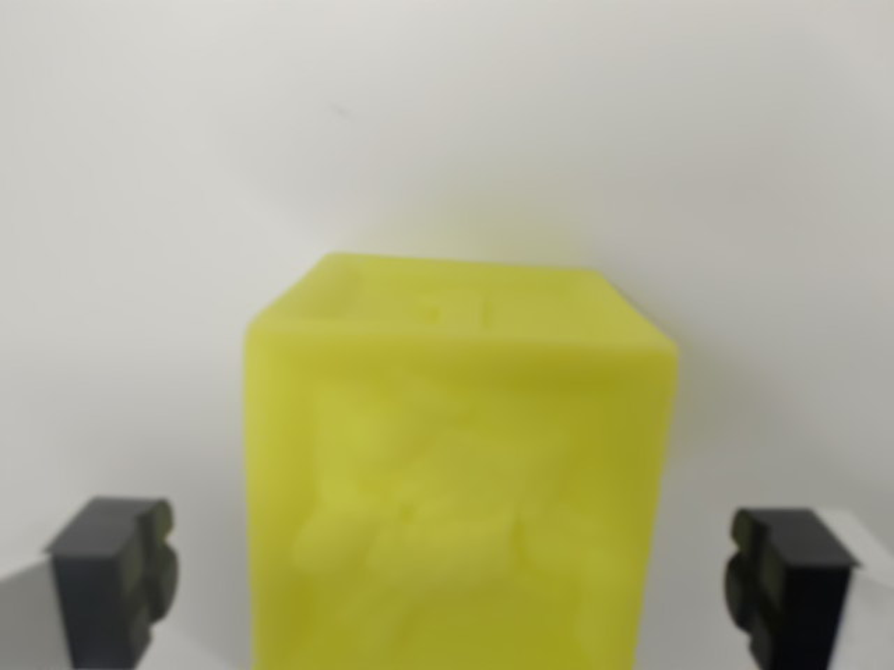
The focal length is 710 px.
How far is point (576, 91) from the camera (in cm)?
13.1
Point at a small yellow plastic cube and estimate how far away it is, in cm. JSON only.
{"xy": [457, 419], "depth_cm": 9.4}
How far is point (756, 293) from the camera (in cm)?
14.2
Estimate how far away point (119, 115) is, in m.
0.132
